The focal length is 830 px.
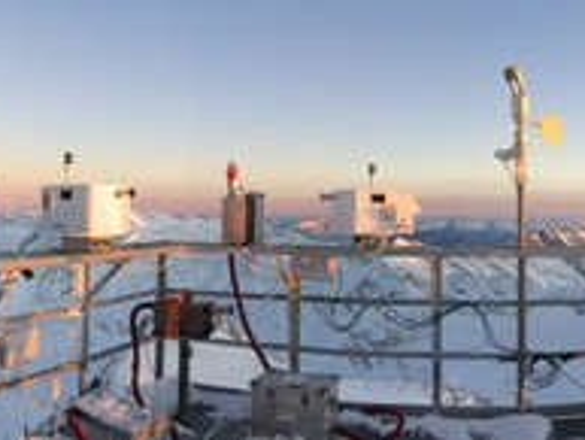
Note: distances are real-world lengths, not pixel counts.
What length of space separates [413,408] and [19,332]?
8.23ft

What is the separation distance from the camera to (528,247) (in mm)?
5242

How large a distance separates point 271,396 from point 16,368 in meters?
1.36

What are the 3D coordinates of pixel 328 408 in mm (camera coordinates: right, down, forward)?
(214, 1037, 4611)

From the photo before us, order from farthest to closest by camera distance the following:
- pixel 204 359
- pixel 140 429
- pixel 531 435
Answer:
pixel 204 359, pixel 531 435, pixel 140 429

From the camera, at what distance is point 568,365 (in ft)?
18.6

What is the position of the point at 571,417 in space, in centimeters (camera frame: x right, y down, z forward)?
(190, 134, 551)

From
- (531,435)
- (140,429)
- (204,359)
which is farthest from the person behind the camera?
(204,359)

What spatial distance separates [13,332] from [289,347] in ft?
5.94

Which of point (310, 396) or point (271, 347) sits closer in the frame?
point (310, 396)

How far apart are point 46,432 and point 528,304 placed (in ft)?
9.83

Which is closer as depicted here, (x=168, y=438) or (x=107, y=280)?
(x=168, y=438)

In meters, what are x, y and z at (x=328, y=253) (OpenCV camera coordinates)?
(0.26, 0.22, 5.59)

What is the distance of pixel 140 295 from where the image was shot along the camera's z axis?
545 centimetres

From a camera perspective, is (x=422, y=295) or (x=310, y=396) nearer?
(x=310, y=396)

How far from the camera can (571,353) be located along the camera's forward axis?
5480 millimetres

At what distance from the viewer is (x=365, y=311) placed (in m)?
5.77

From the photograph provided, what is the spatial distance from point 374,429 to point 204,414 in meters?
1.19

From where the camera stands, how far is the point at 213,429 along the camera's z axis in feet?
17.2

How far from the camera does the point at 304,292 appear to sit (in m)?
5.78

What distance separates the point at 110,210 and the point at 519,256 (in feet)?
8.67

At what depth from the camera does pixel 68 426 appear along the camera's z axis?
4564mm

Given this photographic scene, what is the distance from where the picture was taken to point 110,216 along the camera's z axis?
18.0ft
